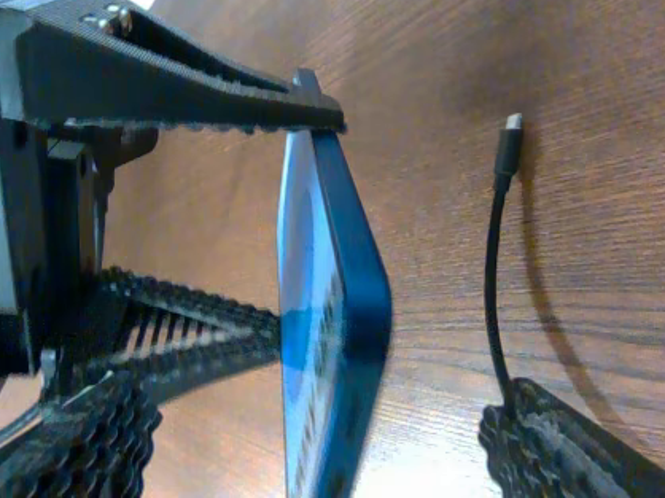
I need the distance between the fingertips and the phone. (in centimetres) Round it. 1cm
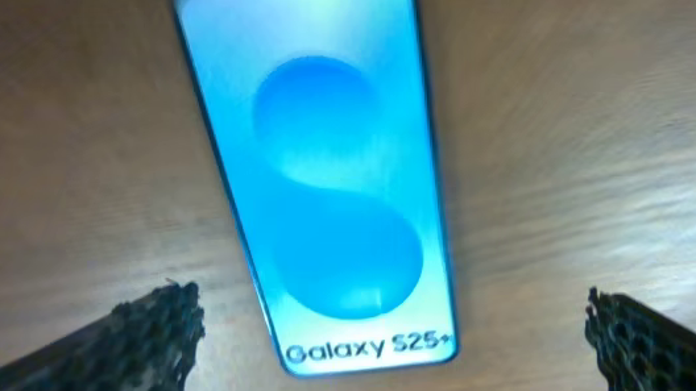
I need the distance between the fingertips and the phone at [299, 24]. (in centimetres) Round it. 9cm
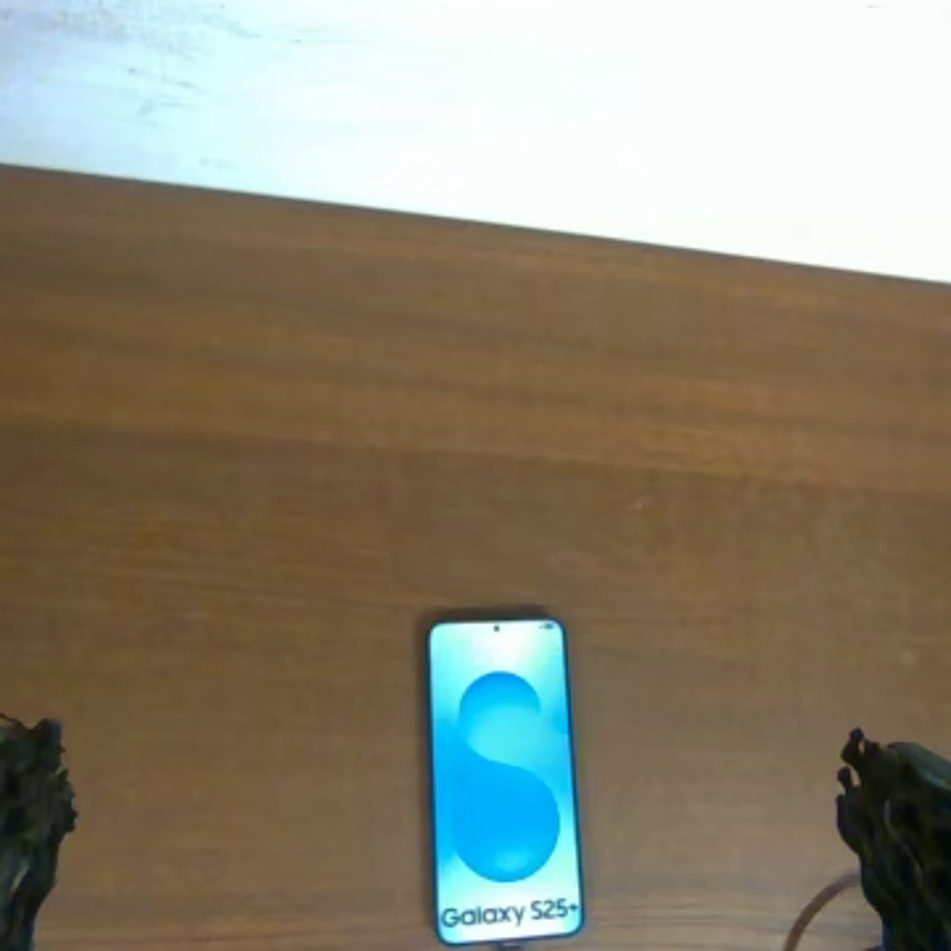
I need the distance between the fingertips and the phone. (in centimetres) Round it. 37cm
